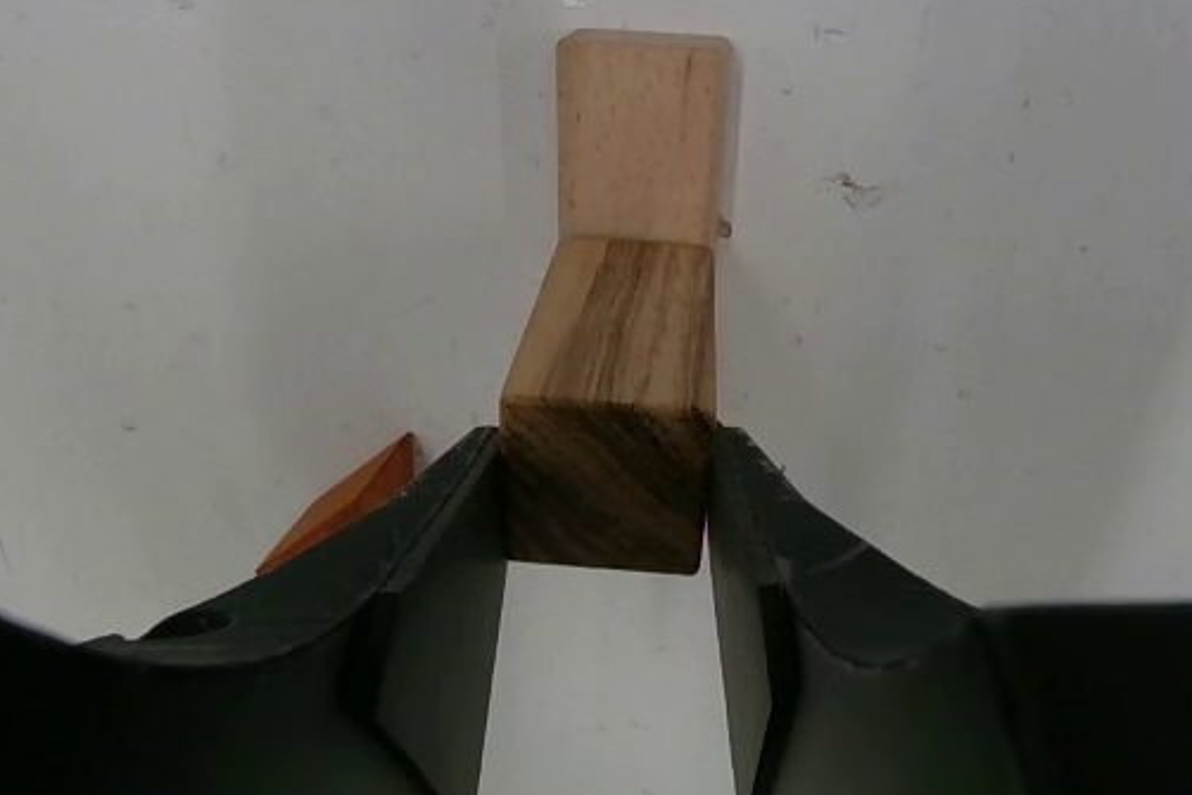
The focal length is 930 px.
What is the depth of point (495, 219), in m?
0.198
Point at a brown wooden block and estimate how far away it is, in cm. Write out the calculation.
Pixel: (611, 397)
Edges: (505, 394), (713, 411)
Span in pixels = sqrt((713 - 505)^2 + (411 - 394)^2) = 209 px
Physical span ≈ 3.0 cm
Distance from the camera = focal length * physical span / span in pixels = 930 * 3.0 / 209 = 13.3 cm
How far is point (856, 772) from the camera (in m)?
0.057
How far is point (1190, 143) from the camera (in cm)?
16.3
